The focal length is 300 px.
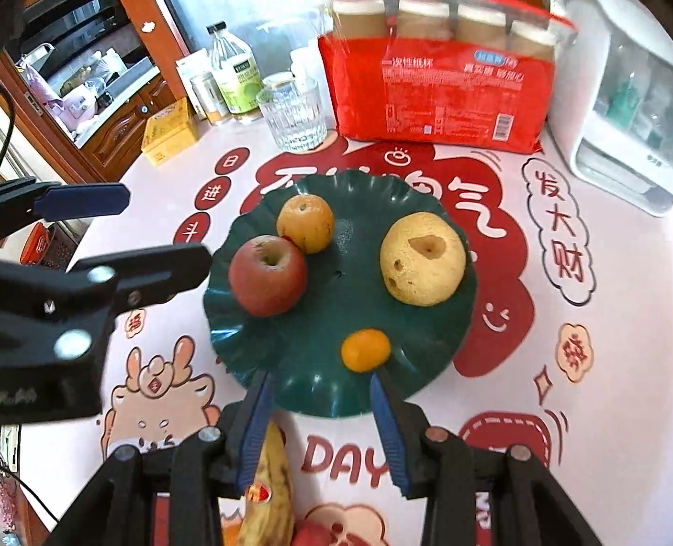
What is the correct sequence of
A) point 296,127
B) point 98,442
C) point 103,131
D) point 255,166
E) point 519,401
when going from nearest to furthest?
point 519,401 < point 98,442 < point 296,127 < point 255,166 < point 103,131

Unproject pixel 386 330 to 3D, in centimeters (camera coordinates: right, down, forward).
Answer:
(4.0, 4.6, 23.0)

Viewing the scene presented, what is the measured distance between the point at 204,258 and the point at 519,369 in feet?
0.799

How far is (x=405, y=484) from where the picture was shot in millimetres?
61

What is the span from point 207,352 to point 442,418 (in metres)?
0.216

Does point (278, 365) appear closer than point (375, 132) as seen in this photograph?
Yes

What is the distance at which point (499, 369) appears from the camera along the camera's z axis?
8.11 inches

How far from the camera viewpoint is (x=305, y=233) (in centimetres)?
24.0

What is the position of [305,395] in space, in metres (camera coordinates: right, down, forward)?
(-0.023, 0.090, 0.203)

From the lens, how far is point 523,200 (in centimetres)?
28.8

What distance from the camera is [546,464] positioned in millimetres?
156

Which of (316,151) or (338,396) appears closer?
(338,396)

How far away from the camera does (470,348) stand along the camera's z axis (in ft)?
0.720

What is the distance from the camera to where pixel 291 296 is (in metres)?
0.225

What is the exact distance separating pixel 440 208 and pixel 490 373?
0.153m

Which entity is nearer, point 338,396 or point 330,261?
point 338,396

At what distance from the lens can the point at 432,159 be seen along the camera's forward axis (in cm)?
33.6

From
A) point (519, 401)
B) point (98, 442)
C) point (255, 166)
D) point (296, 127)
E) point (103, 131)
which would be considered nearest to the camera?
point (519, 401)

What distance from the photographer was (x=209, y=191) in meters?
0.368

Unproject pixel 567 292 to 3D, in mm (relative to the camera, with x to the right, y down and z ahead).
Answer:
(233, 12, 227)

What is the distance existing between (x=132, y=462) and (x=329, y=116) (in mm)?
424

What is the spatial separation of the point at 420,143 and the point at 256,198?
0.226 m

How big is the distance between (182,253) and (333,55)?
297 millimetres
